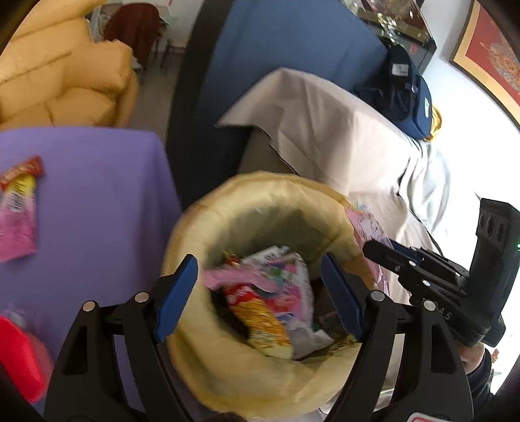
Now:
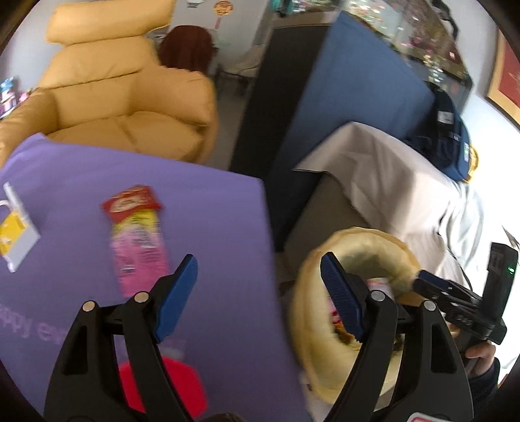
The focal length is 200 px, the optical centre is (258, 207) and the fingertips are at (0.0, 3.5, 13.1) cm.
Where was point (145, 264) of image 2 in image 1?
[12, 229]
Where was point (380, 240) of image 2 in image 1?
[302, 190]
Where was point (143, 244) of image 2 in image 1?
[13, 209]
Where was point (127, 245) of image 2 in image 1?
[2, 211]
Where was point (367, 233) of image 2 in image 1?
[280, 181]
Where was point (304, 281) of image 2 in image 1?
[174, 245]
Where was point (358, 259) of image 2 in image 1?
[273, 217]
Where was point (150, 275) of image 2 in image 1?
[16, 240]
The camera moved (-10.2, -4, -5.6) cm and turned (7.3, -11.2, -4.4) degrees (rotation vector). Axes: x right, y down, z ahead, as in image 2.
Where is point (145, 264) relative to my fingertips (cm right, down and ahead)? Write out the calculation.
Same point in image 1: (12, 229)
Lens distortion: too large to triangulate
Estimated depth ≈ 15.9 cm
Right of the camera ≈ -10.4 cm
Down from the camera ≈ 5.3 cm
Offset = (right, down, depth) − fingertips = (-10.4, 5.3, 15.9) − (0.0, 3.5, 13.1) = (-10.4, 1.8, 2.8) cm
Between the fingers? no
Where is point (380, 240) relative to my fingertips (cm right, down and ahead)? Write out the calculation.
Same point in image 1: (302, 190)
Lens distortion: too large to triangulate
Estimated depth ≈ 28.4 cm
Right of the camera ≈ 20.4 cm
Down from the camera ≈ 5.6 cm
Offset = (right, down, depth) − fingertips = (20.4, 5.6, 28.4) − (0.0, 3.5, 13.1) = (20.4, 2.1, 15.3) cm
Between the fingers? no
